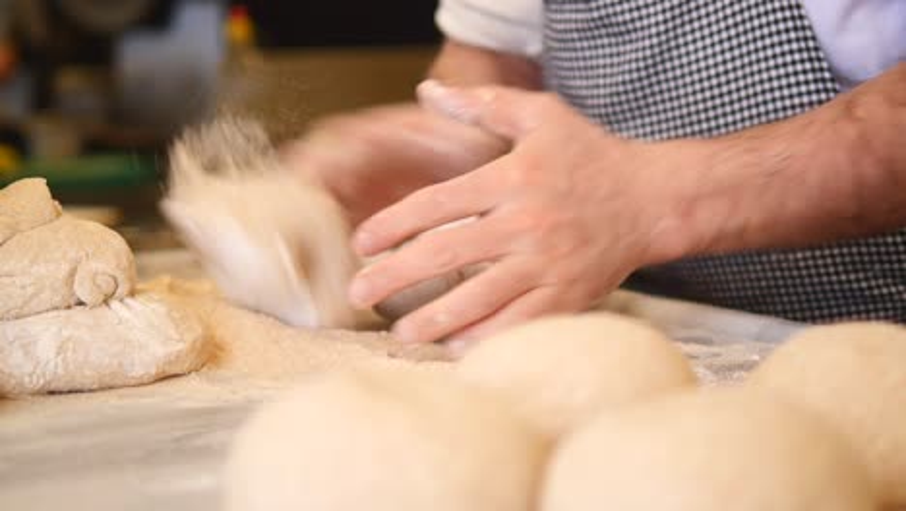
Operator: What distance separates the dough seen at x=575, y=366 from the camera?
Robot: I'd estimate 77.1 cm.
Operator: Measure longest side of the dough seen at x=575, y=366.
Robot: 11.0 cm or so.
